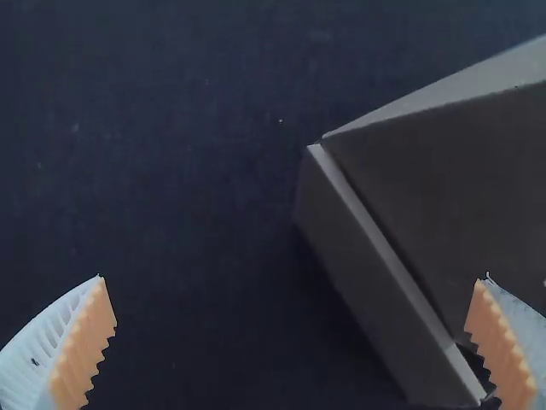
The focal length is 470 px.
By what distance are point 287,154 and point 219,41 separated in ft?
0.34

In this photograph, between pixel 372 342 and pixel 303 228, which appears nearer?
pixel 372 342

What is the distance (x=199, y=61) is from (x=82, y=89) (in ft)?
0.29

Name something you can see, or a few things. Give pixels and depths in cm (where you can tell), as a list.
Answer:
- cardboard box (426,214)
- dark mat (154,128): 28.4 cm

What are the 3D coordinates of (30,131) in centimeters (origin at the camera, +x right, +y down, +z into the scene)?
(-18.6, -5.8, 27.7)

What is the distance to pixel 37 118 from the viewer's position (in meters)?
0.28

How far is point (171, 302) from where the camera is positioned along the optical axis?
247mm

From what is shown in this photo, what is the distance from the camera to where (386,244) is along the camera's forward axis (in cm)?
17.5

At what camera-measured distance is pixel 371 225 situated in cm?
17.8

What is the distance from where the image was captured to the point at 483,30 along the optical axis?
34.7 centimetres

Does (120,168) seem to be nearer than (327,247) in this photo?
No

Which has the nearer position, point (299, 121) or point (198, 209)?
point (198, 209)

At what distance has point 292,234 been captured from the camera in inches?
10.50

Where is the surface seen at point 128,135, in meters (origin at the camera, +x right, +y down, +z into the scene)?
(-0.106, -0.050, 0.281)

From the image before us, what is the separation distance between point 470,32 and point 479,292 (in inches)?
11.74

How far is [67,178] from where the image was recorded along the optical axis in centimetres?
26.7

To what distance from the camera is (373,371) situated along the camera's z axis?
0.24 metres

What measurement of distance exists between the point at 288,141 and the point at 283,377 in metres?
0.14
